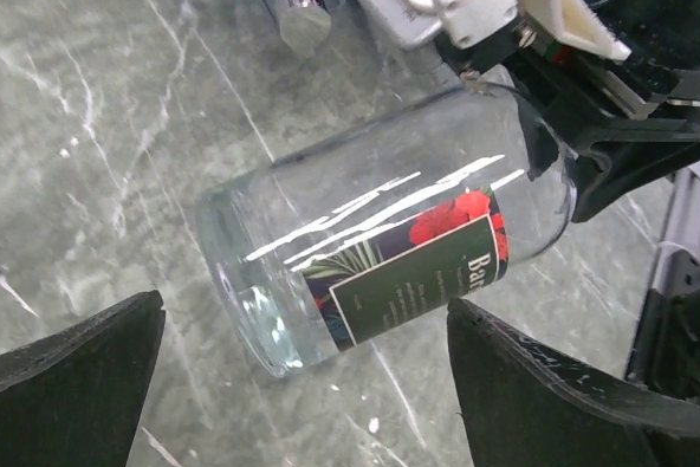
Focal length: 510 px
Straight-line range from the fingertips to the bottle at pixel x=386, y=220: 6.0 centimeters.
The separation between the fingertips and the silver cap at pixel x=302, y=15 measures 23.0 centimeters.
